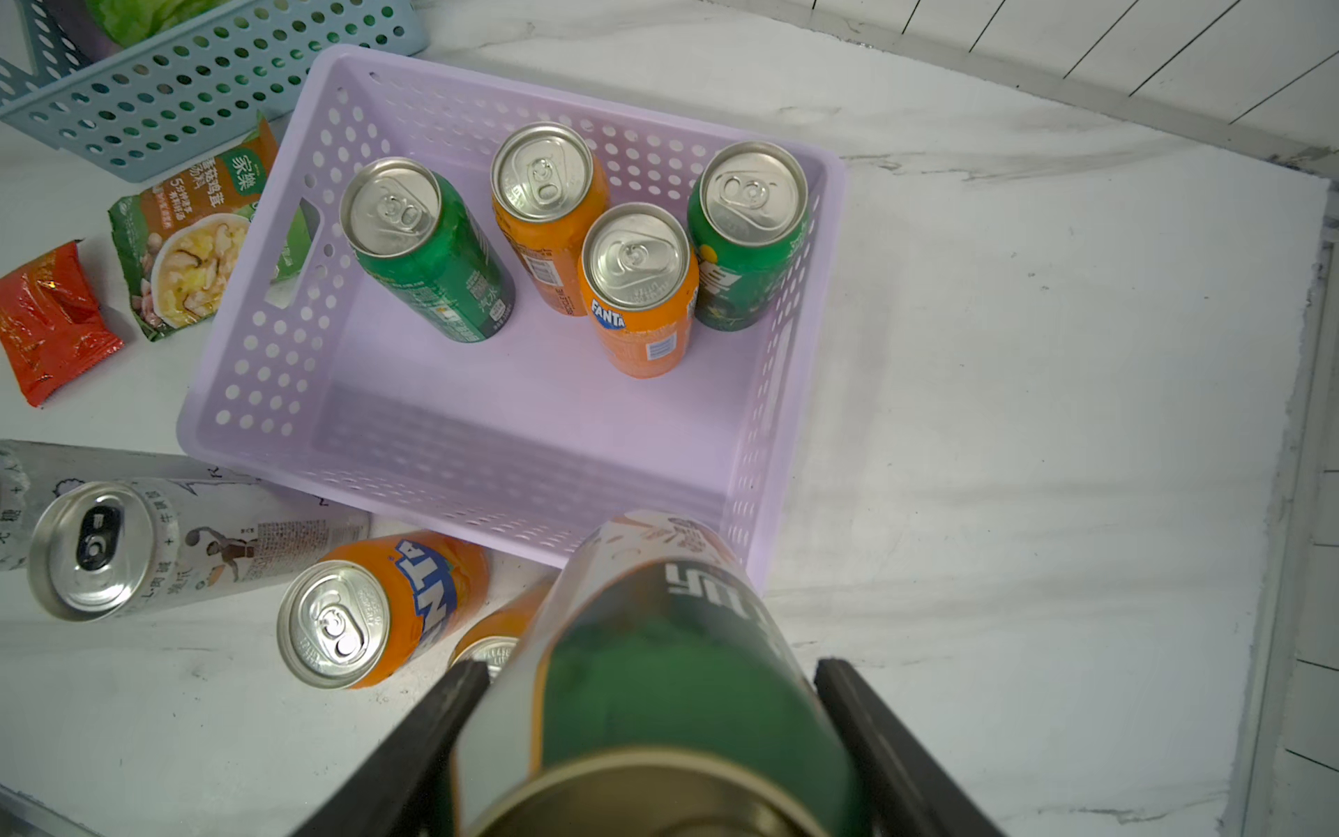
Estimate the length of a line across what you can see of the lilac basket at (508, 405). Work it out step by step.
True size ≈ 34.5 cm
Edges: (241, 258), (810, 383)
Apparent size = √((810 − 241)² + (383 − 258)²) = 583 px
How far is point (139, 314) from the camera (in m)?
0.362
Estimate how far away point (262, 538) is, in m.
0.248
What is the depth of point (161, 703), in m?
0.324
